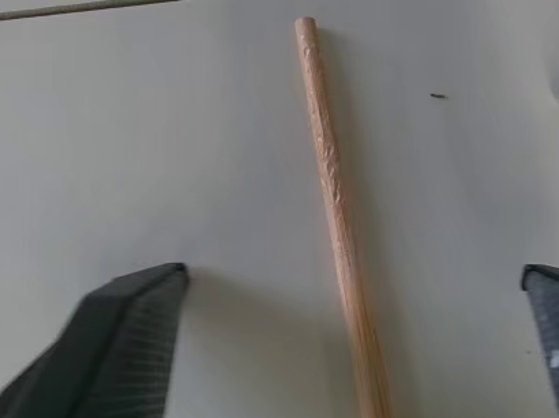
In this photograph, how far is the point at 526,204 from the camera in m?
0.116

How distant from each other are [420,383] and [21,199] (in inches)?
3.36

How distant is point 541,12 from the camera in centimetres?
12.3

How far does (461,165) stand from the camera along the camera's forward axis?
4.55 inches

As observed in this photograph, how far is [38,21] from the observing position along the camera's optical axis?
110 mm

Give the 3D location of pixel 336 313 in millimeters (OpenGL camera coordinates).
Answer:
(11, -21, -106)

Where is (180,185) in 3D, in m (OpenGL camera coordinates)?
(-0.019, 0.004, -0.107)

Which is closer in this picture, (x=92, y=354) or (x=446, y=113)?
(x=92, y=354)

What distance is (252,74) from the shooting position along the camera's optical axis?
113mm

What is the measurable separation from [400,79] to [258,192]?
4.0 centimetres

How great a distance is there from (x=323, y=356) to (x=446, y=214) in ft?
0.129

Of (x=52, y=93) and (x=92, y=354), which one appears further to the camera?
(x=52, y=93)

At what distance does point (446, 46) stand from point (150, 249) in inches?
3.02

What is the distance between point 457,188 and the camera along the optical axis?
0.114 m

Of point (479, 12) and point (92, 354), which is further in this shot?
point (479, 12)

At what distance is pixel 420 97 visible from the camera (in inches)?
4.59

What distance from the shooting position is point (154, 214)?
106 millimetres

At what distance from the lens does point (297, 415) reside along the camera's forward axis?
0.102m

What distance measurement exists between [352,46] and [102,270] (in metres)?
0.068

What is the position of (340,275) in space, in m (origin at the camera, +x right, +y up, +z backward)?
(0.012, -0.014, -0.107)

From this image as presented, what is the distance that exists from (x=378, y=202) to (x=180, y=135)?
0.042 metres
